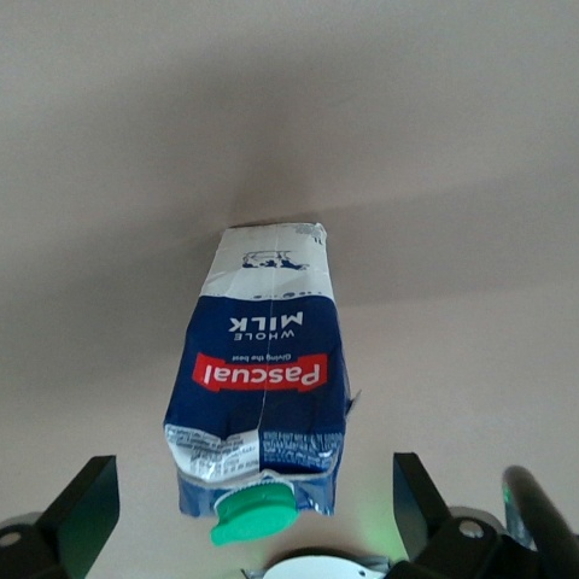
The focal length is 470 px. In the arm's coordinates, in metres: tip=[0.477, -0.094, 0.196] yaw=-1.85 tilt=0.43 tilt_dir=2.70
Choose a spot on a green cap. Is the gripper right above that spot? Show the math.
Green cap: pixel (257, 512)
Going straight down, the gripper lands at: (256, 457)
Gap right in the image ≈ 0.000 m
Gap up in the image ≈ -0.024 m
Image right, in the arm's axes = (cos(yaw), sin(yaw)) = (cos(-1.85), sin(-1.85)) = (-0.276, -0.961)
Image up, in the arm's axes = (-sin(yaw), cos(yaw)) = (0.961, -0.276)
Move = gap right × image right + gap up × image up = 0.000 × (-0.276, -0.961) + (-0.024) × (0.961, -0.276) = (-0.023, 0.007) m
New position = tip + move = (0.477, -0.094) + (-0.023, 0.007) = (0.454, -0.087) m
Distance to move = √((-0.023)² + 0.007²) = 0.024 m
Lined up (within 0.02 m)? 0.024 ≥ 0.02, so no
